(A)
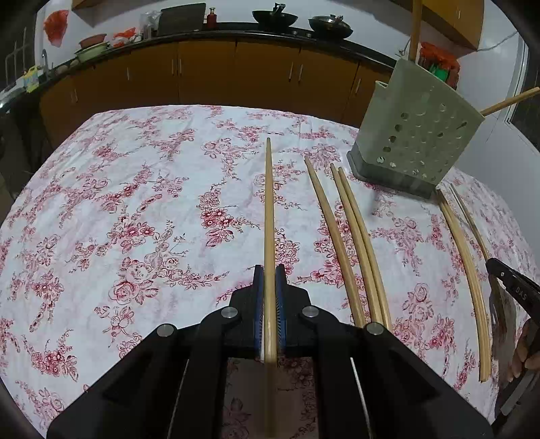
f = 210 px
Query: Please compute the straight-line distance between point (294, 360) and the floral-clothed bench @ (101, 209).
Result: 187 millimetres
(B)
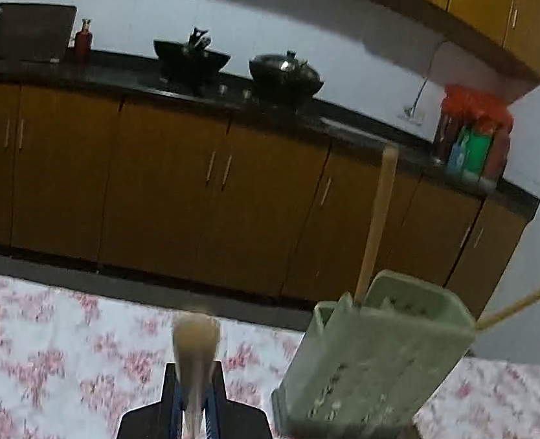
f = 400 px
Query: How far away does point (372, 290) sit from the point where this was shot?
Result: 321 millimetres
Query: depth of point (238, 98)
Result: 1457 millimetres
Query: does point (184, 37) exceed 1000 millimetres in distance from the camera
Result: Yes
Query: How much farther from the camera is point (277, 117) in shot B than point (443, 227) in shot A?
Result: 1194 millimetres
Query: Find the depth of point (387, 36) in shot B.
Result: 1843 millimetres
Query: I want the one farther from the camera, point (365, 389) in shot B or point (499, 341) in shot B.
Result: Point (499, 341) in shot B
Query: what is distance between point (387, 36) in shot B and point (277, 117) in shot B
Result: 950 millimetres
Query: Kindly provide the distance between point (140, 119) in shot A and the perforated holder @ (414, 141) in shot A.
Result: 362 millimetres
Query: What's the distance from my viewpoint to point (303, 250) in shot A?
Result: 145 millimetres
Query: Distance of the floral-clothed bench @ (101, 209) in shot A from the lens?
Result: 138 millimetres
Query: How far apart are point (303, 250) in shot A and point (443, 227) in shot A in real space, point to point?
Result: 194 millimetres
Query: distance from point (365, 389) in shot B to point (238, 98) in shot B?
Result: 1320 millimetres
